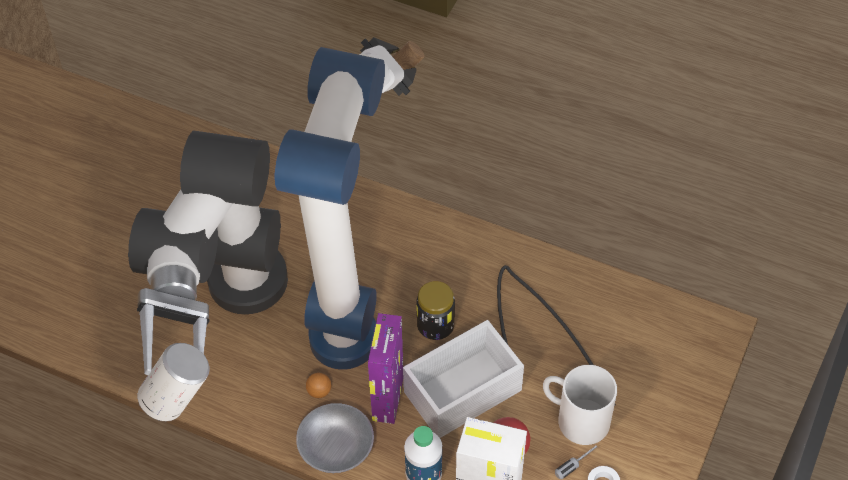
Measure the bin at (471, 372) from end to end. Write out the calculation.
Actual size ≈ 18.5 cm
Edges: (414, 406), (511, 350)
Size in pixels = √((511 − 414)² + (406 − 350)²) = 112 px
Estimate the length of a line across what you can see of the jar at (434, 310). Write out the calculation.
Actual size ≈ 6.2 cm
Edges: (417, 310), (454, 310)
Size in pixels = 454 − 417 = 37 px
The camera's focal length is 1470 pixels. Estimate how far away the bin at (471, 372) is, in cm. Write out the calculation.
Depth = focal length × actual size / size in pixels = 1470 × 18.5 / 112 = 242.8 cm
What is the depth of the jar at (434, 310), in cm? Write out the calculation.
Depth = focal length × actual size / size in pixels = 1470 × 6.2 / 37 = 246.3 cm
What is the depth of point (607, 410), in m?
2.340
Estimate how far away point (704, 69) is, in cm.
389.9
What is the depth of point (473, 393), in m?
2.380
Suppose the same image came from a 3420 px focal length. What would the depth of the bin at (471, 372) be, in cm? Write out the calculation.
Depth = focal length × actual size / size in pixels = 3420 × 18.5 / 112 = 564.9 cm
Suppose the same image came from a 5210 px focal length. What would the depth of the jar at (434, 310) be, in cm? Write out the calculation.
Depth = focal length × actual size / size in pixels = 5210 × 6.2 / 37 = 873.0 cm
